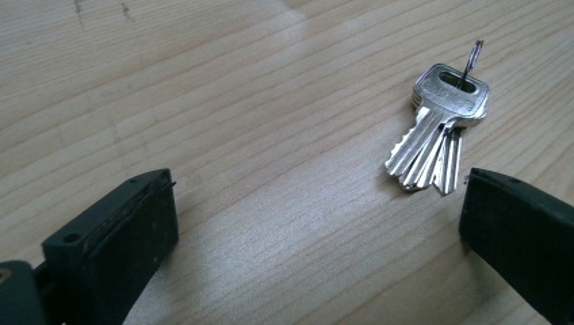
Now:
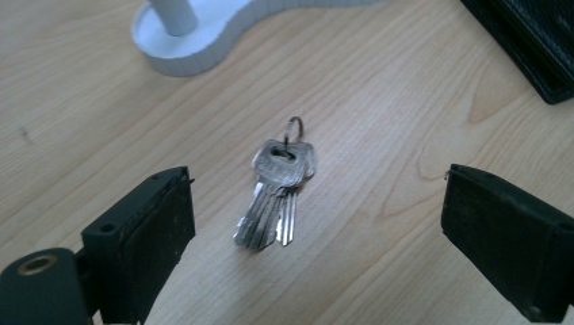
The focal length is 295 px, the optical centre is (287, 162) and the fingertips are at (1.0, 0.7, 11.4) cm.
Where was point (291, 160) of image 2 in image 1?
[465, 92]
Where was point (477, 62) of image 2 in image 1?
out of view
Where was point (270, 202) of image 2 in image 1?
[435, 133]
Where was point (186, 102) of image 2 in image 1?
[321, 14]
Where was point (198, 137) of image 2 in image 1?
[334, 51]
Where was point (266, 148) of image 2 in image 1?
[433, 71]
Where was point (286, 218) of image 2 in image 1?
[449, 163]
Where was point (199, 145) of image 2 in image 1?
[335, 60]
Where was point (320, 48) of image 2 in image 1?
out of view
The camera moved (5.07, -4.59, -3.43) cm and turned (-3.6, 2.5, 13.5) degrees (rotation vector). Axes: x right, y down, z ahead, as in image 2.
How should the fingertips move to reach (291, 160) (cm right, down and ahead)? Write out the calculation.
In image 1: (465, 92)
Lens distortion: small
Without the rotation = (465, 92) rotated by (3.6, -2.5, -13.5) degrees = (428, 36)
Parallax in x = 428 - 291 = 137 px
Pixels from centre = 428 - 287 = 141 px
Depth = (focal length × move right - pixels from centre × move ahead) / parallax = (295 × 5.07 - 141 × (-3.43)) / 137 = (1495.65 - (-483.63)) / 137 = 1979.28 / 137 = 14.4 cm
Right of the camera = (x - centre x) × depth / focal length = (291 - 287) × 14.4 / 295 = 0.2 cm
Down from the camera = (y - centre y) × depth / focal length = (160 - 162) × 14.4 / 295 = -0.1 cm
From the fingertips = (right, down, depth) - fingertips = (0.2, -0.1, 14.4) - (1.0, 0.7, 11.4) = (-0.8, -0.8, 3.0) cm
Between the fingers? no
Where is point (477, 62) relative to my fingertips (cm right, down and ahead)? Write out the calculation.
In image 1: out of view, so can't triangulate
Depth by eye ≈ 16.6 cm
Right of the camera = (x - centre x) × depth / focal length = (477 - 287) × 16.6 / 295 = 10.7 cm
Down from the camera = (y - centre y) × depth / focal length = (62 - 162) × 16.6 / 295 = -5.6 cm
From the fingertips = (right, down, depth) - fingertips = (10.7, -5.6, 16.6) - (1.0, 0.7, 11.4) = (9.7, -6.3, 5.2) cm
Between the fingers? no
